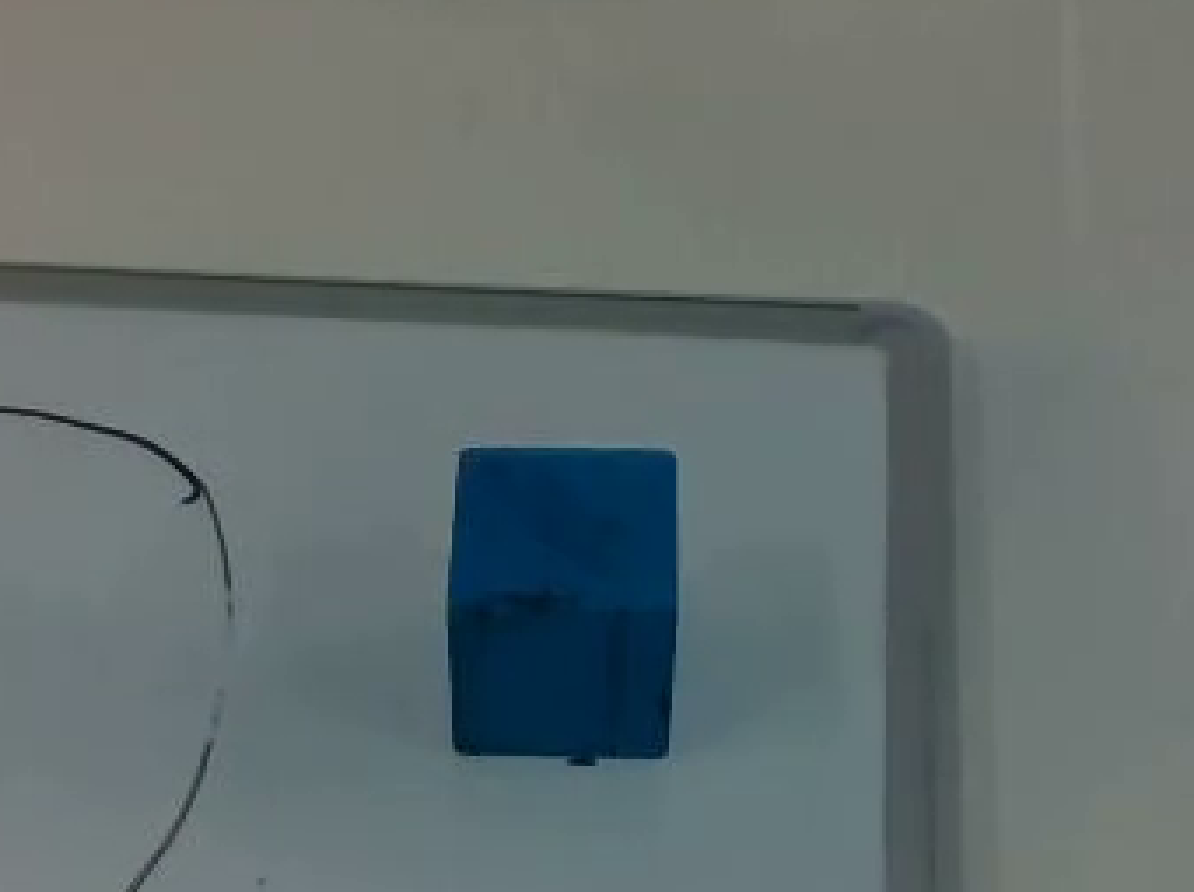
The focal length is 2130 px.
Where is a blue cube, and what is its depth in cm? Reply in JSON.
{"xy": [565, 599], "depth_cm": 44.6}
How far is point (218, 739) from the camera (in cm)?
48.9
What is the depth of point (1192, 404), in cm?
56.5
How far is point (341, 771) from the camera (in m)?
0.482
